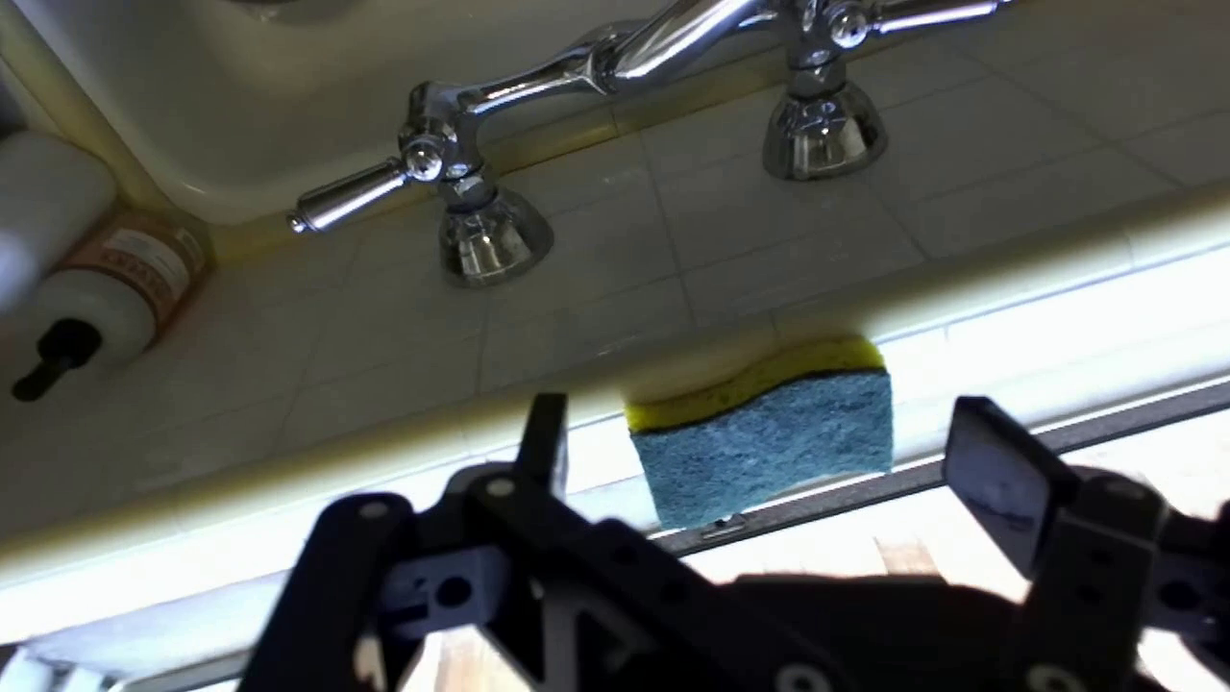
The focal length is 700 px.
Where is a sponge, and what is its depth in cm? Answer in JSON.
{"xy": [788, 426], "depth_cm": 30.7}
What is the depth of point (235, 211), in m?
0.545
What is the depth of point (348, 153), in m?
0.545
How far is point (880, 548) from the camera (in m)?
0.432
